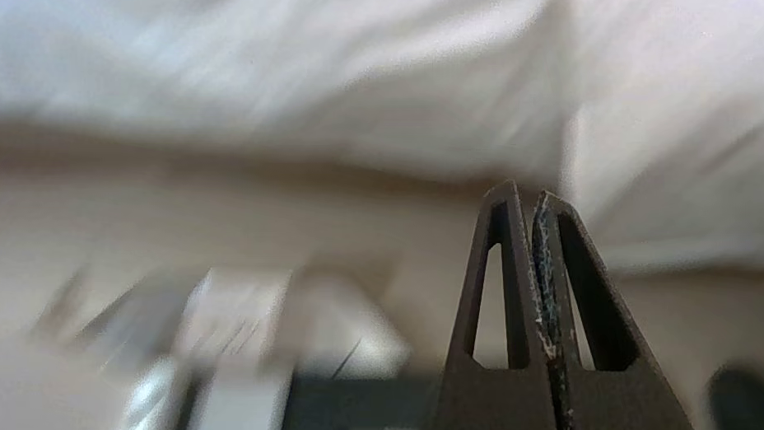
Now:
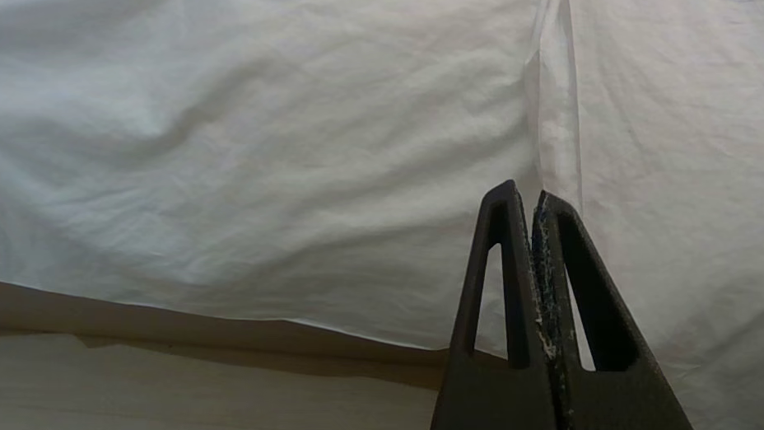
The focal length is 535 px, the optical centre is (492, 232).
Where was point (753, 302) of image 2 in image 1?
[746, 119]
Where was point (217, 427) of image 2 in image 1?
[289, 246]
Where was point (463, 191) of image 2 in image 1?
[491, 27]
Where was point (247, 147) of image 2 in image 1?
out of view
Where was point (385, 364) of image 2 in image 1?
[427, 192]
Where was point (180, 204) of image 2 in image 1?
[244, 47]
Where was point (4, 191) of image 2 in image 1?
[93, 41]
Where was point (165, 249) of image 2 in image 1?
[236, 88]
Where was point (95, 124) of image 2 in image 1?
out of view
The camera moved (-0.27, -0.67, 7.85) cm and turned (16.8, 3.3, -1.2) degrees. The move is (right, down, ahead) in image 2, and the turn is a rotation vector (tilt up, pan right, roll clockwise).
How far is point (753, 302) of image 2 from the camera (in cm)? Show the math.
Same point in image 1: (746, 119)
Lens distortion: small
Without the rotation = (746, 119) rotated by (-16.8, -3.3, 1.2) degrees = (706, 283)
Disparity in x = 706 − 753 = -47 px
Pixels from centre = 706 − 492 = 214 px
Depth = (focal length × move right − pixels from centre × move ahead) / disparity = (535 × (-0.27) − 214 × 7.85) / (-47) = (-144.45 − 1679.9) / (-47) = -1824.35 / (-47) = 38.8 cm
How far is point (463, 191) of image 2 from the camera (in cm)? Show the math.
Same point in image 1: (491, 27)
Lens distortion: small
Without the rotation = (491, 27) rotated by (-16.8, -3.3, 1.2) degrees = (463, 193)
Disparity in y = 193 − 191 = 2 px, too small to triangulate
Depth by eye ≈ 42.9 cm
